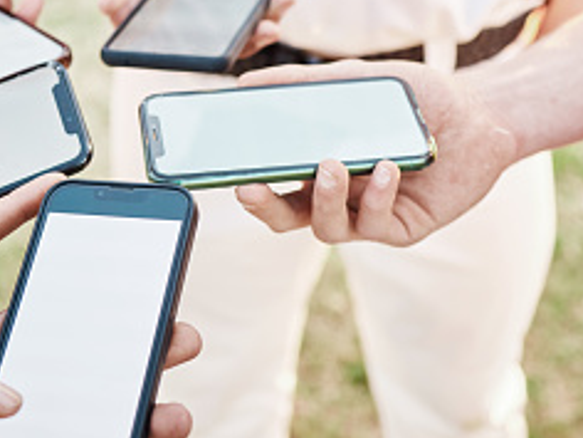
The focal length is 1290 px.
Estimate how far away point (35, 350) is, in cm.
55.4
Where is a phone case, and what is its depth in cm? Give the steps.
Location: (275, 169)
Opposite edges: (144, 164), (436, 152)
Apparent size = √((436 - 144)² + (164 - 152)²) = 292 px
Real size ≈ 13.8 cm
Distance = focal length × real size / apparent size = 1290 × 13.8 / 292 = 61.0 cm
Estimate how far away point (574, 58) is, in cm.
65.4
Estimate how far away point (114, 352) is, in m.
0.555
